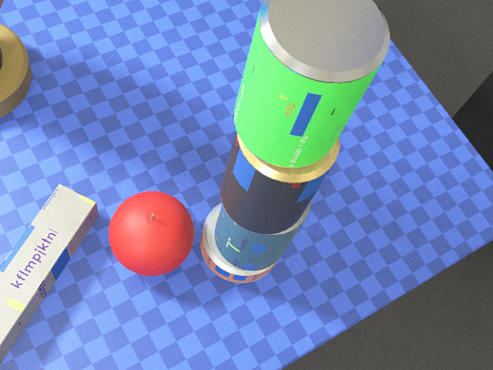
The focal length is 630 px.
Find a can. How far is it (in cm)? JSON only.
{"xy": [306, 76], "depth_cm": 32.8}
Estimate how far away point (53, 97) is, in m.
0.71
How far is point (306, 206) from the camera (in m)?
0.49
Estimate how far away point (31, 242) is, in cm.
59.7
